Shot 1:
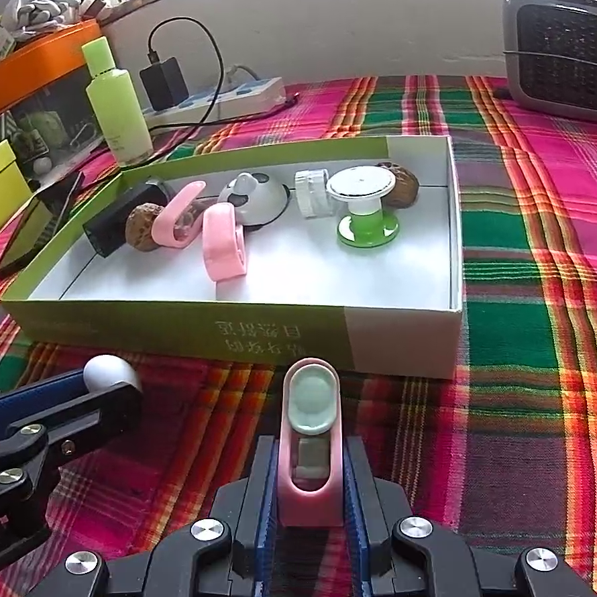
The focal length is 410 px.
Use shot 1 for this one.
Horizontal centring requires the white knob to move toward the right.
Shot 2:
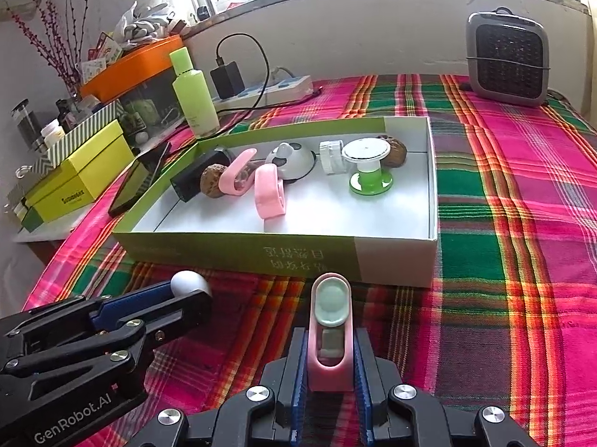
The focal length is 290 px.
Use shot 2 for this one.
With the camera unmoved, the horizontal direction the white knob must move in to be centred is right.
